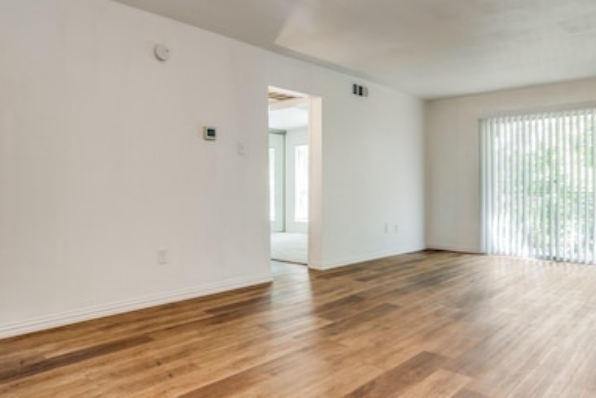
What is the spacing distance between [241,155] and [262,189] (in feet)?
1.51

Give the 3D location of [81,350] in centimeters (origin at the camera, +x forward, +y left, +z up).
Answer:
(264, 138, -96)

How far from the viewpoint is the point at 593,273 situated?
5399 mm

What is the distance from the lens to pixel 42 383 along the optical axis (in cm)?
219

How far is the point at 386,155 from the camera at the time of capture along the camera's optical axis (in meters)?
6.53

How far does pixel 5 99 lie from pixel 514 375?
3620 millimetres

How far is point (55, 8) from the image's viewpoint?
3.01 meters

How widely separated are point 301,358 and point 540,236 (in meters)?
5.08

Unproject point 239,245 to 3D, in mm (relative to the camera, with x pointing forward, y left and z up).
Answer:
(4394, 617, -482)

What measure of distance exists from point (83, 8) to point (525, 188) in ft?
20.0

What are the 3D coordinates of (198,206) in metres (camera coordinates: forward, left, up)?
(4.01, 0.95, -0.07)

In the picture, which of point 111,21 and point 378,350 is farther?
point 111,21

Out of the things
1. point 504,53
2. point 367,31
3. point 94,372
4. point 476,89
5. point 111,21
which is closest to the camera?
point 94,372

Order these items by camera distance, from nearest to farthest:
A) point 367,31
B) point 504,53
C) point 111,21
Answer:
point 111,21
point 367,31
point 504,53

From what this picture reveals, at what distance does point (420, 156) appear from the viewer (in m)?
7.38

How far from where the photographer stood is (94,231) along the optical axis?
3.25 metres

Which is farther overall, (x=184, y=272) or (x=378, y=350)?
(x=184, y=272)

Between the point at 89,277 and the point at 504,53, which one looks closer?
the point at 89,277

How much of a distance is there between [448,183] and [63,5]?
241 inches

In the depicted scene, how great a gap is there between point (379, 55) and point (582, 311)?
124 inches

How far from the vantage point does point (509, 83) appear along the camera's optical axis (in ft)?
20.3

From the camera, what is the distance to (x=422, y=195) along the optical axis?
7483 millimetres

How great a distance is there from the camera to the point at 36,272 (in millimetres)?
2939
